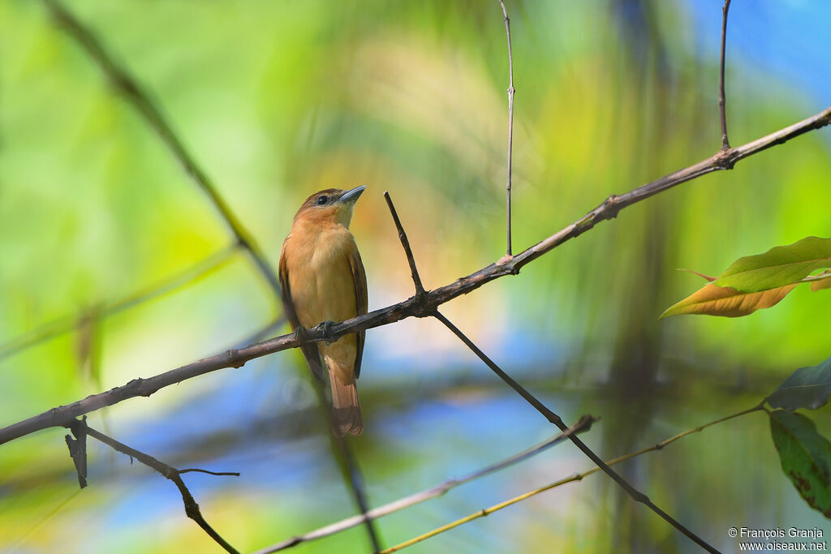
How far apart are the orange-tinged leaf at pixel (727, 302) and the surface at (790, 204) in real space, point to point? Answer: 245 mm.
Tell me the distance between the surface at (624, 238) and the thin twig at pixel (405, 245). Answer: 278 mm.
is the surface at (586, 311) nearer to camera compared to the thin twig at pixel (405, 245) Answer: Nope.
